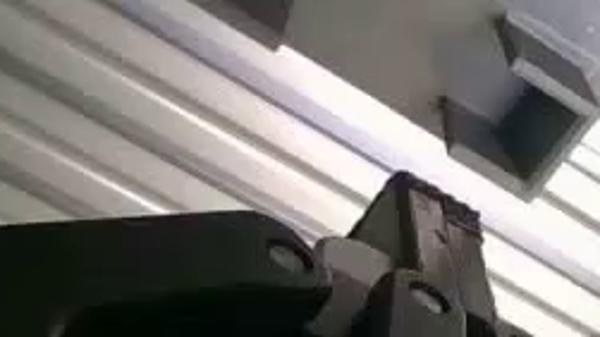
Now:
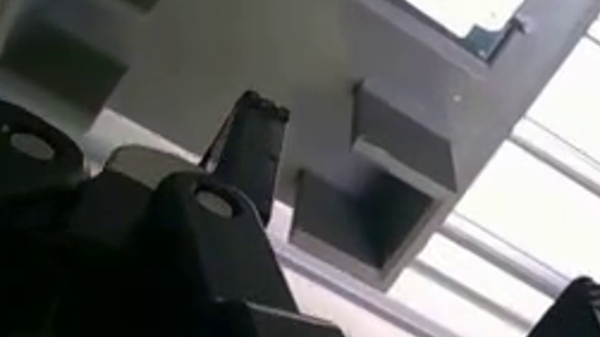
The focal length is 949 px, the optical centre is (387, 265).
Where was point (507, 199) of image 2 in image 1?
out of view
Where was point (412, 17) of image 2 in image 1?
out of view
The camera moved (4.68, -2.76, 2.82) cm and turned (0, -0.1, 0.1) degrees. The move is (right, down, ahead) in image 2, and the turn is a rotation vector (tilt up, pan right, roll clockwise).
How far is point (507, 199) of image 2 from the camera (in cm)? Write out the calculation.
Same point in image 1: out of view, so can't triangulate
Estimated depth ≈ 31.1 cm
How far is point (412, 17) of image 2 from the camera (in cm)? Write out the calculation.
Same point in image 1: out of view, so can't triangulate
Estimated depth ≈ 26.0 cm
